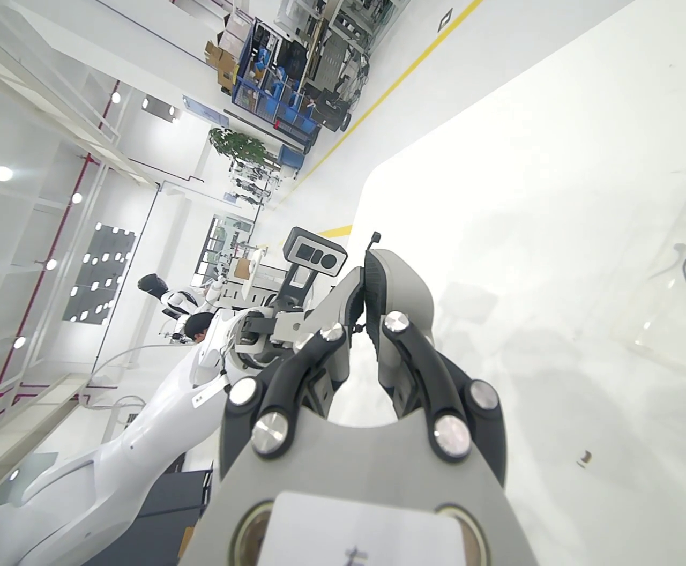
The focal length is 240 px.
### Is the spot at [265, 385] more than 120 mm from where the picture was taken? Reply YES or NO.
NO.

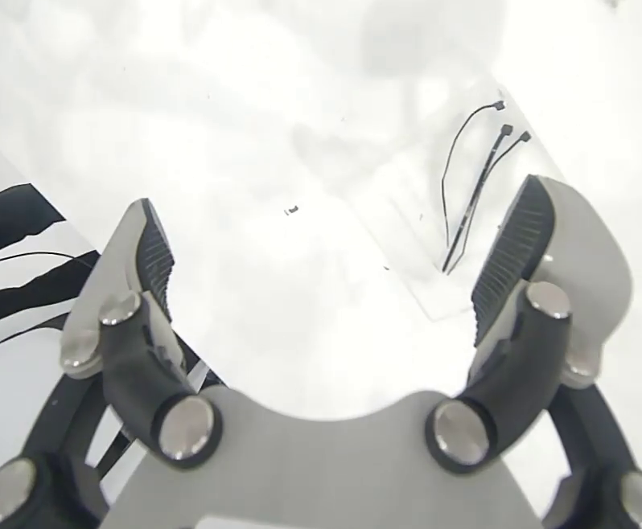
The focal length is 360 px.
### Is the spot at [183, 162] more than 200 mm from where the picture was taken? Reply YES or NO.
YES.

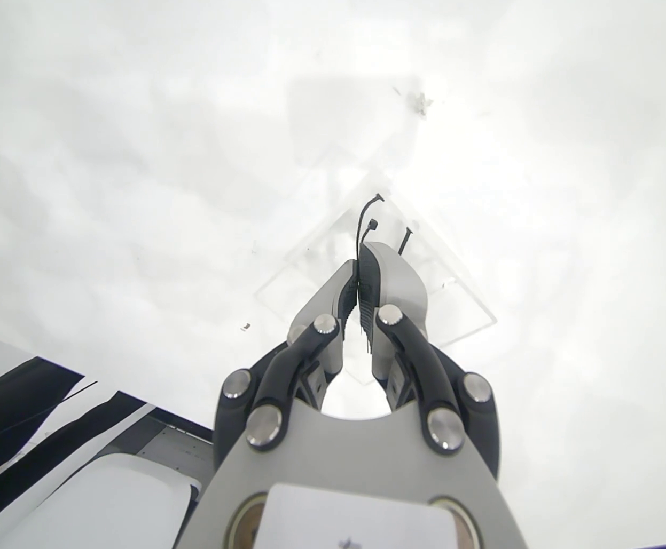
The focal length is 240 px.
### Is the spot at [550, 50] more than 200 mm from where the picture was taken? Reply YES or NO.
NO.

